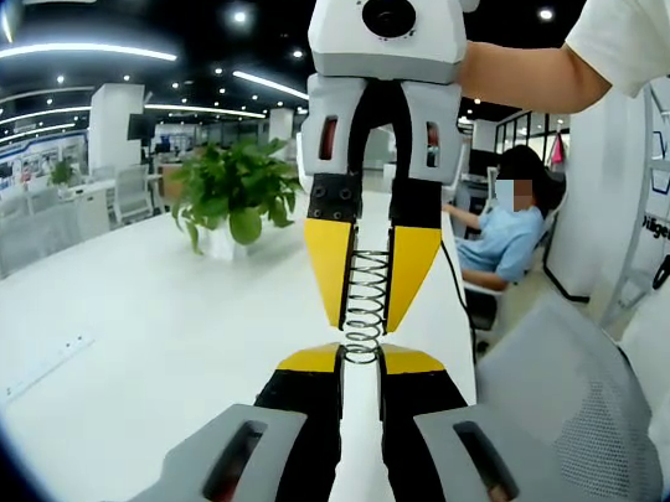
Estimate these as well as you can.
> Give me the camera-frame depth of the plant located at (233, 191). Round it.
54 cm.
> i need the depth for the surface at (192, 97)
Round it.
473 cm.
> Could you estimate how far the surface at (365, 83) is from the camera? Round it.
12 cm.
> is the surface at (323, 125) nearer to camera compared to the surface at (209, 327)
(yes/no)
Yes.
